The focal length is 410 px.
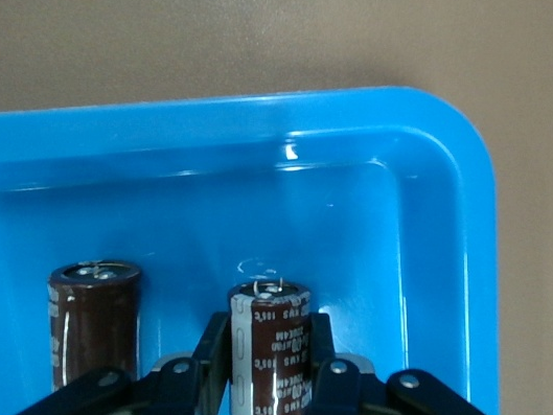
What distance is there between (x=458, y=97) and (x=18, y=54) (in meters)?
0.168

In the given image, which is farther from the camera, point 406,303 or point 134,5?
point 406,303

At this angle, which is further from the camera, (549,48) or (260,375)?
(549,48)

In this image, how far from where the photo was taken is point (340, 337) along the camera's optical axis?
169 mm

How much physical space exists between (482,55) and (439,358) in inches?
4.81

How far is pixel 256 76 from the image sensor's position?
0.154 meters

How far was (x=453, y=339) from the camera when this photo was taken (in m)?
0.148

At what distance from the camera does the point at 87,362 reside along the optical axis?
13.4 cm

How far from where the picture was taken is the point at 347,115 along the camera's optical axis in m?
0.125

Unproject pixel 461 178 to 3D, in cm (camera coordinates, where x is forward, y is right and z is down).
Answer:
(13.3, 6.2, -1.0)

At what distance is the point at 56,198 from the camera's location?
0.153 m

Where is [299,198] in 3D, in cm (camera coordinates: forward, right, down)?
(16.0, 0.9, -0.4)

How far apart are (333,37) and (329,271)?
0.304ft

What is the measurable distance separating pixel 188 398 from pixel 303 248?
0.077m

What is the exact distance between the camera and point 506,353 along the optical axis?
0.178 m

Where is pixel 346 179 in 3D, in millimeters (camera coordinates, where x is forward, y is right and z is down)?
(160, 28, -11)

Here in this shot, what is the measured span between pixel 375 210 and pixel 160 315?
0.095m

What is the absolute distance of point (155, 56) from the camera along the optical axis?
151mm

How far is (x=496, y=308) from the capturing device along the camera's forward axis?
140 millimetres

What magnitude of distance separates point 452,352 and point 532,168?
0.085 m

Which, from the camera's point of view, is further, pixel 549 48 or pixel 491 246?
pixel 549 48
